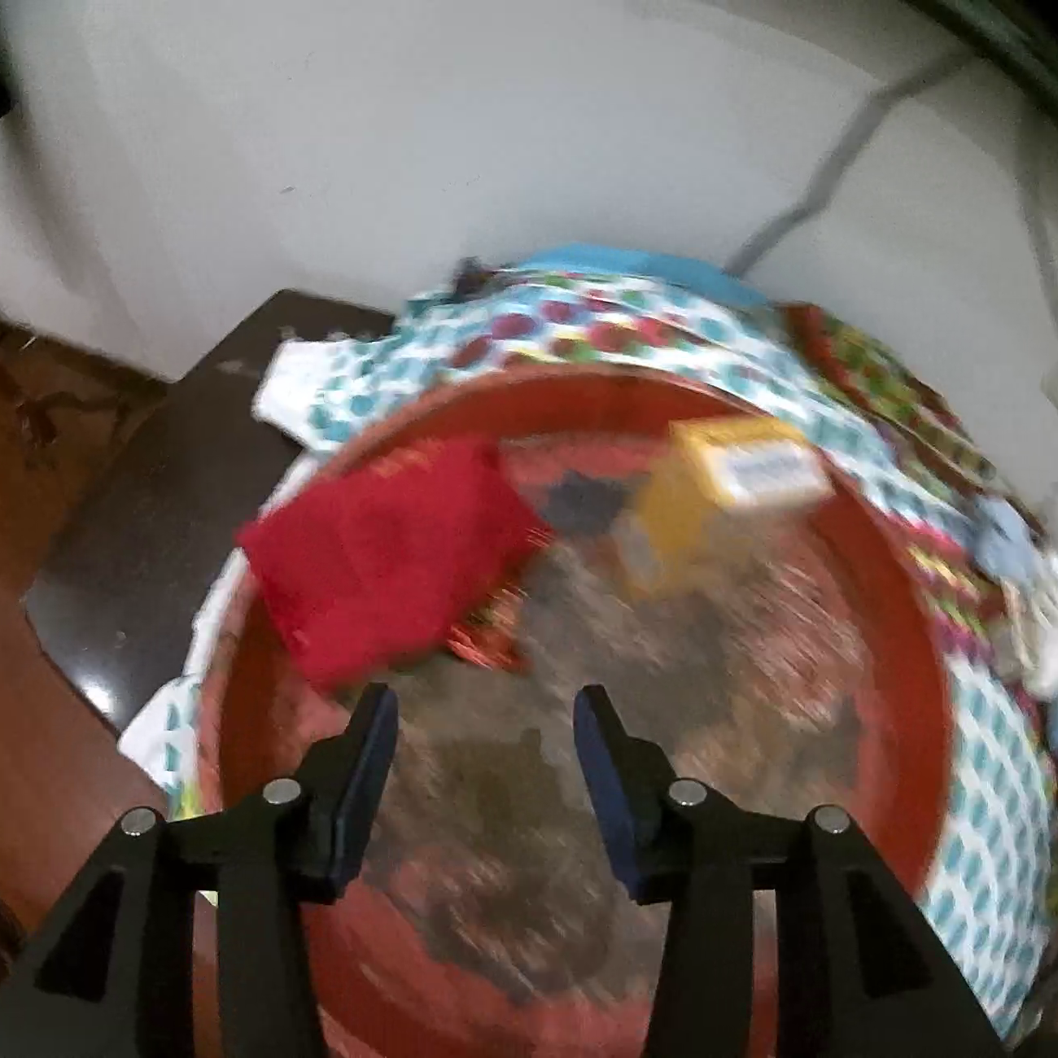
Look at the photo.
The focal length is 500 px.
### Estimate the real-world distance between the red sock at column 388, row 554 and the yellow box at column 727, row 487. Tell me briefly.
Roughly 11 cm.

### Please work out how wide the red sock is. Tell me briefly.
Close to 7 cm.

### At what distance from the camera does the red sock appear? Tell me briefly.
16 cm, roughly.

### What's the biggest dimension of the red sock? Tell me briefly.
Around 10 cm, longest side.

